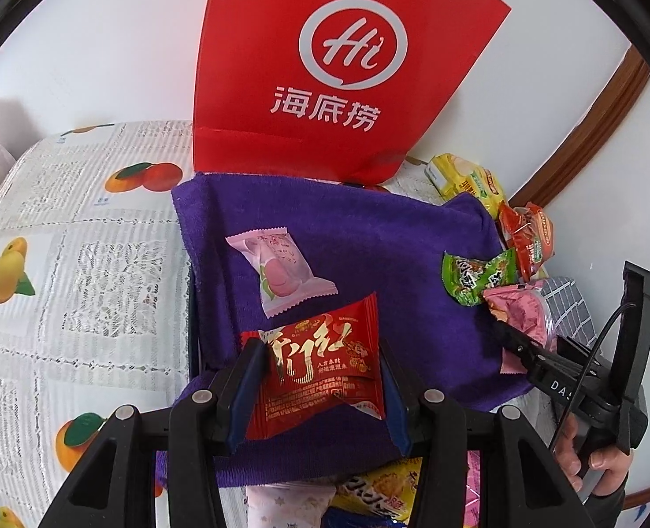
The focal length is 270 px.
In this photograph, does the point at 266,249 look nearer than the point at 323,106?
Yes

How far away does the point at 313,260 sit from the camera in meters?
0.216

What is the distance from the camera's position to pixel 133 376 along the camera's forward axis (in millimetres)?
124

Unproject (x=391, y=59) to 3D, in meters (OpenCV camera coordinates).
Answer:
(0.054, -0.164, 0.167)

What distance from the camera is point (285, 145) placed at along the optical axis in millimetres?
234

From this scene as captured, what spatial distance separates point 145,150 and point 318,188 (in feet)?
0.655

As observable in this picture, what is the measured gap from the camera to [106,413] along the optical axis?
0.104 m

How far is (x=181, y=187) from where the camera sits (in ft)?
0.584

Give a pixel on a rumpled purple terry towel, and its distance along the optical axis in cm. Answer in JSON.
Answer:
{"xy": [365, 243], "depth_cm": 24.8}

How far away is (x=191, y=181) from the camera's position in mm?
179

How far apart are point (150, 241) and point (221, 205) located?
0.209ft

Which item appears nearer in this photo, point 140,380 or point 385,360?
point 385,360

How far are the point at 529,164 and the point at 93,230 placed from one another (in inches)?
29.68

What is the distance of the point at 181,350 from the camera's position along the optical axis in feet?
0.478

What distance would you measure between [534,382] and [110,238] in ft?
1.099

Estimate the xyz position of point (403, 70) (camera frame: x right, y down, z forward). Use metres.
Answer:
(0.066, -0.161, 0.177)

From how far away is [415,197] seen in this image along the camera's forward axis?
34.4 centimetres

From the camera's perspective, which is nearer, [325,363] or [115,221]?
[325,363]
